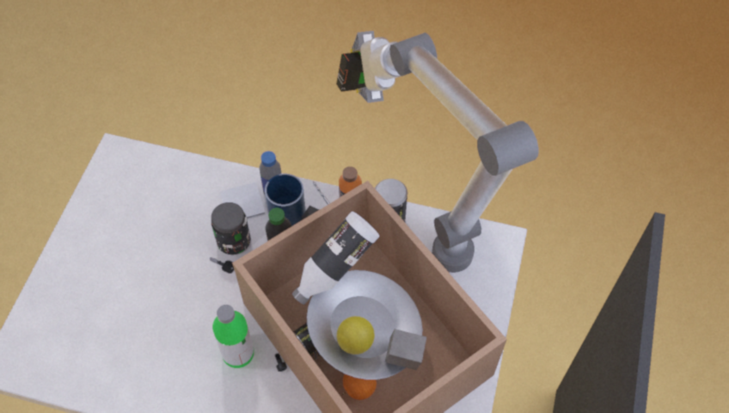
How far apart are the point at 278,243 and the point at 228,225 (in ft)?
0.475

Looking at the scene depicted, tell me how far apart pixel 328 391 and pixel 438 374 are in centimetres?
27.5

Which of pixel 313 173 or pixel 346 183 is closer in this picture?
pixel 346 183

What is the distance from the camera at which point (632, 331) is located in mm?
1590

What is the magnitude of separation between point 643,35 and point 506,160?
214.9 cm

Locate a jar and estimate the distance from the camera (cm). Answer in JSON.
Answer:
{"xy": [230, 228], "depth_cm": 166.3}

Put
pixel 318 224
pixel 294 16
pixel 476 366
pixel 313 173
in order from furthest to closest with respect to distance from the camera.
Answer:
pixel 294 16
pixel 313 173
pixel 318 224
pixel 476 366

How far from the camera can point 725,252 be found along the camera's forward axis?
2.702 metres

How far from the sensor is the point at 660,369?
2498mm

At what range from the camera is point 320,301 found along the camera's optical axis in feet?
5.109

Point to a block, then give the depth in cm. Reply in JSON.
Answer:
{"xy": [406, 349], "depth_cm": 149.0}

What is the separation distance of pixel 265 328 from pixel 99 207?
469 mm

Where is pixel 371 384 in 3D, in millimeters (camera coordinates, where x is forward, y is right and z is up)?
(1548, 13, -318)

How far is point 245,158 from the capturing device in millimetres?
2883

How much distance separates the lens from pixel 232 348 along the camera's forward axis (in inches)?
60.66

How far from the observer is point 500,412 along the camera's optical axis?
2429 mm

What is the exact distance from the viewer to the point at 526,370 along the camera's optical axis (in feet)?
8.186

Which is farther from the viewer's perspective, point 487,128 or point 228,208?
point 228,208

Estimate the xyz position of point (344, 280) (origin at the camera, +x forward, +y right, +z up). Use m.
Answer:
(1.593, -0.037, -0.137)
